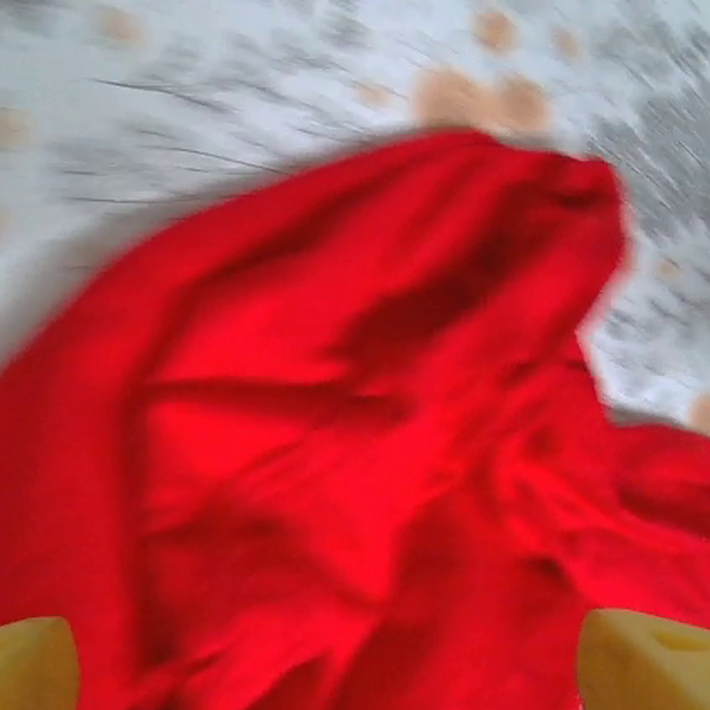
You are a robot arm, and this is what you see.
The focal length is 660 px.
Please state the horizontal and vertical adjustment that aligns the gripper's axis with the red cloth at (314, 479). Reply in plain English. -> Shift 0.2 centimetres left and 5.8 centimetres down.
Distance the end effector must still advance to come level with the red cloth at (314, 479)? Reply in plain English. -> The red cloth at (314, 479): 13.5 centimetres.
